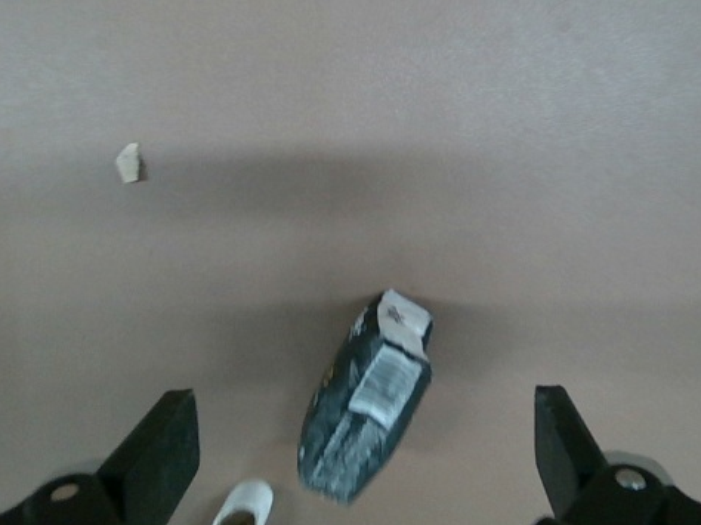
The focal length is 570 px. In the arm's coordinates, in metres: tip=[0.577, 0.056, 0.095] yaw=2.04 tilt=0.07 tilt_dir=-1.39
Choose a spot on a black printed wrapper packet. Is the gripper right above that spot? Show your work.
Black printed wrapper packet: at (376, 380)
Spot straight below the gripper: (385, 332)
Error right in the image ≈ -0.002 m
Error up in the image ≈ -0.015 m
Image right, in the arm's axes = (cos(yaw), sin(yaw)) = (cos(2.04), sin(2.04)) = (-0.452, 0.892)
Image up, in the arm's axes = (-sin(yaw), cos(yaw)) = (-0.892, -0.452)
Move = error right * image right + error up * image up = -0.002 * (-0.452, 0.892) + (-0.015) * (-0.892, -0.452) = (0.014, 0.005) m
Goal = tip + move = (0.577, 0.056) + (0.014, 0.005) = (0.591, 0.061) m
Length of the move = sqrt(0.014^2 + 0.005^2) = 0.015 m
Lined up (within 0.02 m)? 0.015 < 0.02, so yes
